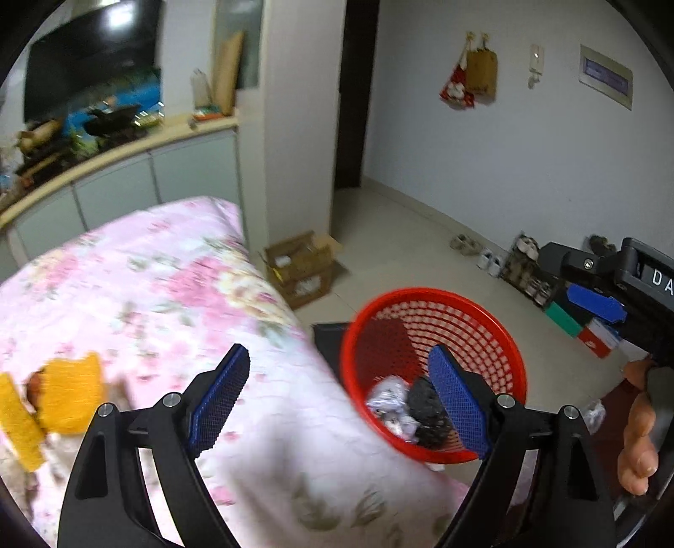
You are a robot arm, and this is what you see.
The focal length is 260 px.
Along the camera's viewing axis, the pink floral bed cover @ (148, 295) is 23.2 centimetres out.
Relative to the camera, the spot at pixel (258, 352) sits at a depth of 20.1 centimetres.
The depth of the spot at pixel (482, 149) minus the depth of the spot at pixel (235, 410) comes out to 123.7 centimetres.
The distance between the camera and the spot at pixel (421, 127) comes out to 167.7 centimetres.
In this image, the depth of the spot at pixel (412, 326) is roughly 33.1 centimetres.
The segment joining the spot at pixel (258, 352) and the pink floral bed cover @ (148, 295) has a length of 15.4 centimetres.
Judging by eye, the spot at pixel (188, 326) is 21.0 centimetres from the camera.
